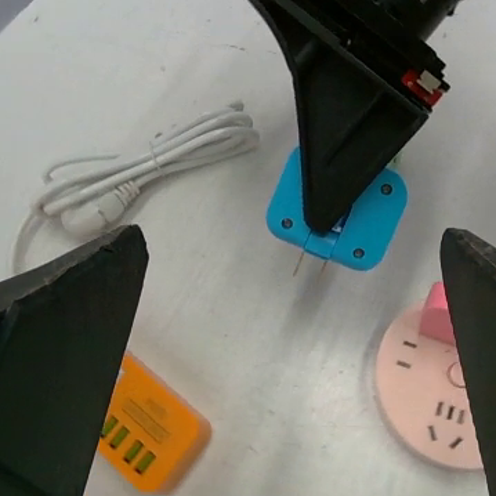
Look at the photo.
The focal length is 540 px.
<question>The gripper needs to line up with the orange power strip; what side-to-side move does that take? (Unit: inches)</question>
<answer>left: 3.4</answer>
<question>How far ahead of the fingertips is the round pink socket, measured along the gripper's pointing direction? (Unit: inches) Leave out the unit.</question>
<answer>1.1</answer>
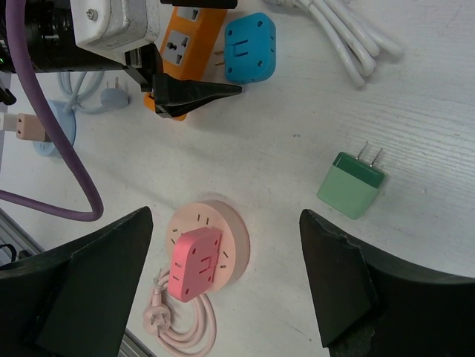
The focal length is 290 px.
<question>The gripper needs to line up with the pink plug; what side-to-side move does that take? (Unit: inches)</question>
<answer>left: 1.2</answer>
<question>How far ahead of the fingertips is the small green adapter, measured along the gripper's pointing direction? (Unit: inches) Leave out the unit.</question>
<answer>2.6</answer>
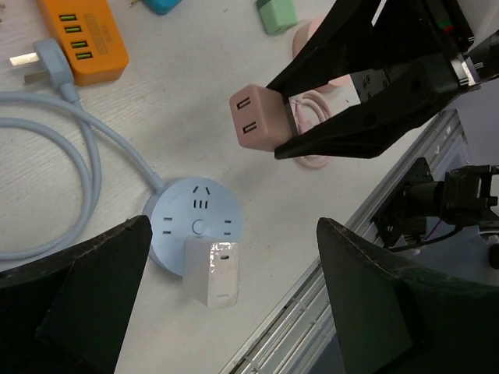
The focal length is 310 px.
<question>The gripper needs to line up with the orange power strip; what side-to-side move does that take? (Unit: inches)</question>
<answer>left: 5.1</answer>
<question>How far ahead of the fingertips is the plug at x=257, y=107, measured along the gripper's pointing direction? (Unit: inches) Leave out the unit.</question>
<answer>3.6</answer>
